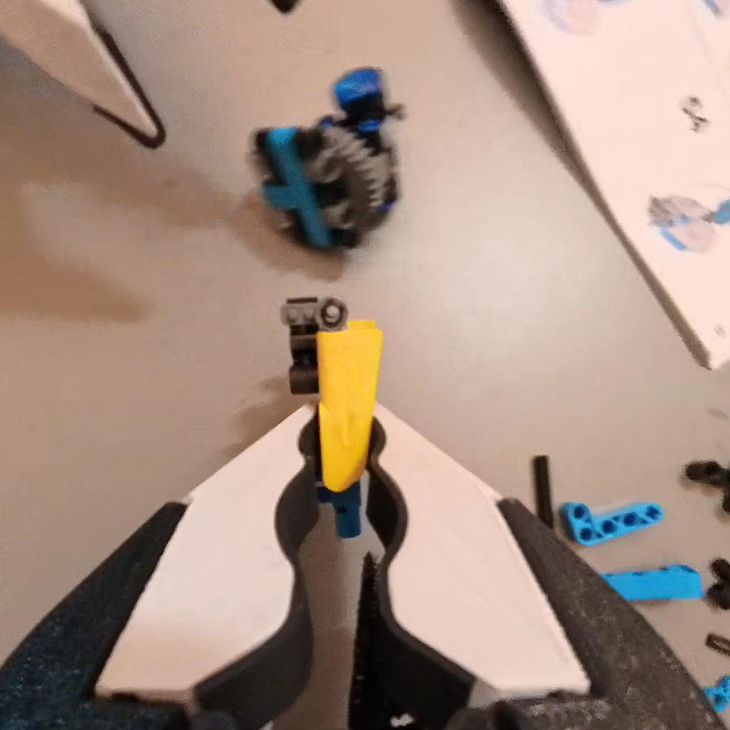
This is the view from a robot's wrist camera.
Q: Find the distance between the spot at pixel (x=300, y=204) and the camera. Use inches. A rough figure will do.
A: Estimated at 7 inches.
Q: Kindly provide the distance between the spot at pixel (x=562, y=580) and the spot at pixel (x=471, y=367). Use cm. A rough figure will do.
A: Approximately 12 centimeters.
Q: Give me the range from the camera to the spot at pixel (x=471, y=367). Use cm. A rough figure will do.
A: Roughly 19 centimeters from the viewpoint.
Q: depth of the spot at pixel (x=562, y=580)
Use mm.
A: About 74 millimeters.
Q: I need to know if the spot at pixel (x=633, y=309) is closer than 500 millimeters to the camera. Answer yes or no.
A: Yes
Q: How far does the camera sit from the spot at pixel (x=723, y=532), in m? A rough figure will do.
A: Looks like 0.18 meters.
